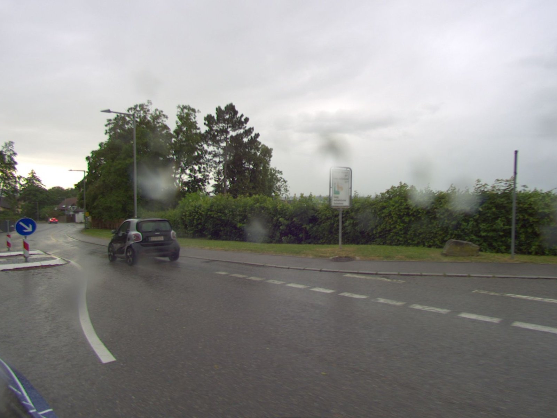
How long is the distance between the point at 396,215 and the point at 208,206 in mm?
14166

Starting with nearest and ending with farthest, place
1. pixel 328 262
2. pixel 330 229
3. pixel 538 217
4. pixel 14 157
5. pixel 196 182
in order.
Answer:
pixel 328 262
pixel 538 217
pixel 330 229
pixel 196 182
pixel 14 157

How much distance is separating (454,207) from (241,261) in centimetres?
783

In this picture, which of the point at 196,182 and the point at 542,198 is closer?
the point at 542,198

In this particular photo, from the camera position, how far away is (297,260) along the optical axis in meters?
10.7

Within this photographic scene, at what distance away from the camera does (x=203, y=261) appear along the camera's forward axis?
459 inches

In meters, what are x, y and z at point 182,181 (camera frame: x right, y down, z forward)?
(-13.97, -3.93, 51.57)

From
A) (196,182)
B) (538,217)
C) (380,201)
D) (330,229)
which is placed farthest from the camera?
(196,182)

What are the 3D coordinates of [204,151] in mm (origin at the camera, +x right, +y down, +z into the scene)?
(-10637, -8150, 50809)

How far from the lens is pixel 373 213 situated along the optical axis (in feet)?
49.1

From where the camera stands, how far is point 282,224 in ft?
62.0

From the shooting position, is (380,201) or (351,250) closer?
(351,250)

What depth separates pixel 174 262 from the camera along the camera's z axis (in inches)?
480

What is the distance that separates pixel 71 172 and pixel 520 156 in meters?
51.6

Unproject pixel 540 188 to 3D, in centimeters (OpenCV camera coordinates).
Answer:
(878, -66, 1128)

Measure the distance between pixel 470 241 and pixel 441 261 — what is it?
386 cm

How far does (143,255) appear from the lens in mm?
10615

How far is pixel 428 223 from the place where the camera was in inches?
523

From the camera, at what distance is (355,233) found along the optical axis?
15.7 meters

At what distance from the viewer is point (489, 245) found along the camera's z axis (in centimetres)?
1158

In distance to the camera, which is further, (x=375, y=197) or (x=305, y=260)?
(x=375, y=197)

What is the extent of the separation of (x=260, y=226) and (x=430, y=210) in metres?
10.5

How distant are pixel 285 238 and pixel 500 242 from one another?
10115 mm
